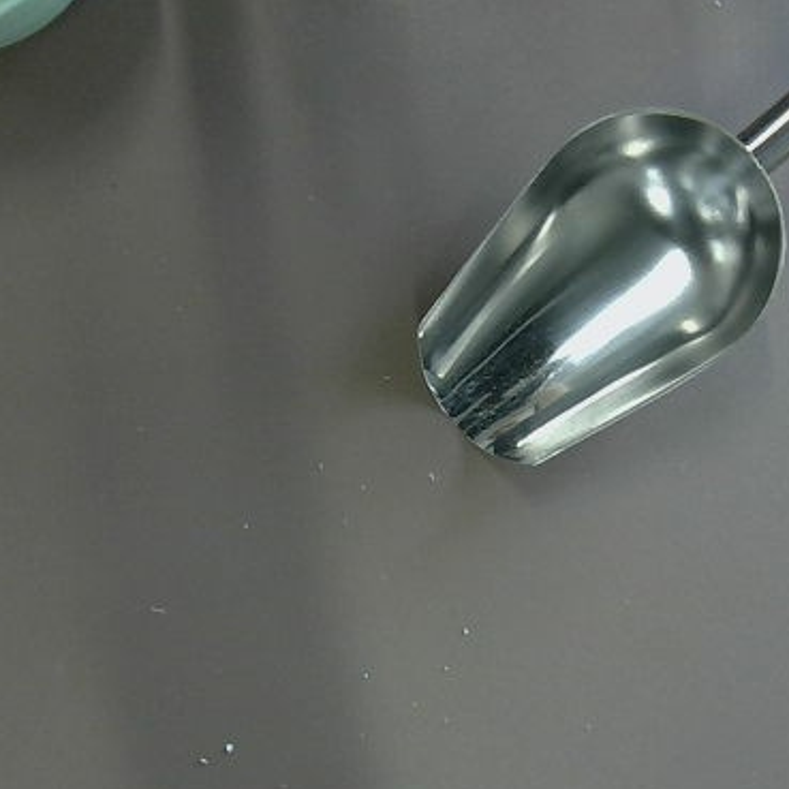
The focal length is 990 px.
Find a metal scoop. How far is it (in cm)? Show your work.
Pixel: (631, 261)
Opposite edges: (619, 116), (777, 273)
Apparent size = √((777 − 619)² + (273 − 116)²) = 223 px
Real size ≈ 8.2 cm
Distance from the camera = focal length × real size / apparent size = 990 × 8.2 / 223 = 36.4 cm
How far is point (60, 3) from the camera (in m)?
0.364
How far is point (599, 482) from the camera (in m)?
0.398
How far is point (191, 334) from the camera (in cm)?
39.2
